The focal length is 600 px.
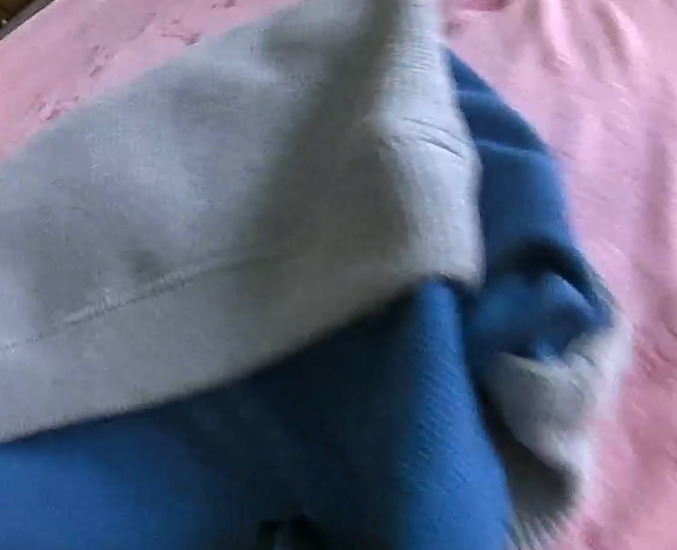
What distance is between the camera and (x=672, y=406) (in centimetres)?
13.6

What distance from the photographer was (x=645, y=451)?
134 mm

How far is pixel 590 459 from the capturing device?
13.5 centimetres

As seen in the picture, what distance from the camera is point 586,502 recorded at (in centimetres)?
13.2

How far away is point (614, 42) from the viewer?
20.2cm

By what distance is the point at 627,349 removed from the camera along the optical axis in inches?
5.84

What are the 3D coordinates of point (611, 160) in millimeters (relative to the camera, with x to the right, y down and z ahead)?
(88, -40, 179)

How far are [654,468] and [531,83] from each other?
141 millimetres

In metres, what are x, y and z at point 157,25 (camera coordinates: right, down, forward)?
(-0.116, -0.174, 0.371)

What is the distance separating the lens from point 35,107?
407 millimetres

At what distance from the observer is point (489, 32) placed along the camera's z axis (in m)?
0.23

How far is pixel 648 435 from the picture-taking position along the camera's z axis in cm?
13.6

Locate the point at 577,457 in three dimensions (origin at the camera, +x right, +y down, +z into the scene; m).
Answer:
(0.059, 0.042, 0.134)
